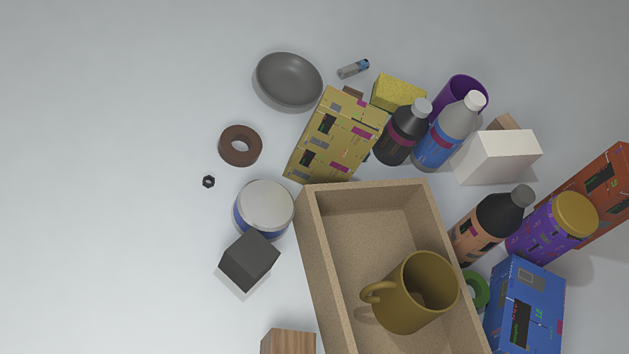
Which of the battery at 353,68 or the mug at 423,286 is the shorter distance from the camera? mug
The point at 114,96 and the point at 224,328: which is further from the camera? point at 114,96
The sponge at 394,93 — depth in cm? Digits only. 104
Report the depth value at the bottle at 403,132. Answer in cm. Digits only. 93
